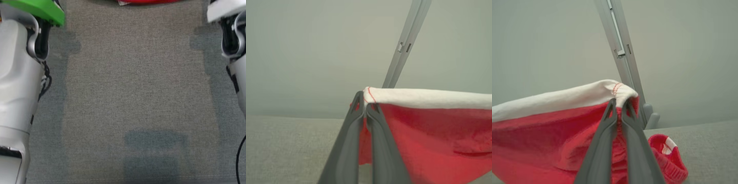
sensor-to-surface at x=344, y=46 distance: 416 mm
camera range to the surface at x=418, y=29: 439 mm
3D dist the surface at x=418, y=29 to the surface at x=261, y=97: 650 mm
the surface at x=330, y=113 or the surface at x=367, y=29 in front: the surface at x=367, y=29
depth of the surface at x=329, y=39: 395 mm
